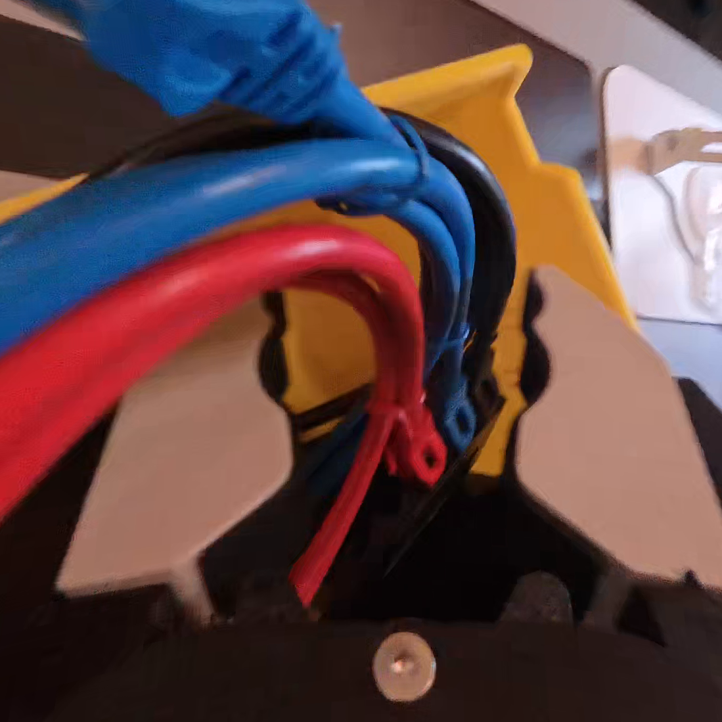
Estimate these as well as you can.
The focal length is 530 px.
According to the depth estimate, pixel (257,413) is 0.086 m from the camera.
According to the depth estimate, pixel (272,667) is 0.054 m from the camera.
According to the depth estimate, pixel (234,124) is 0.068 m from the camera.
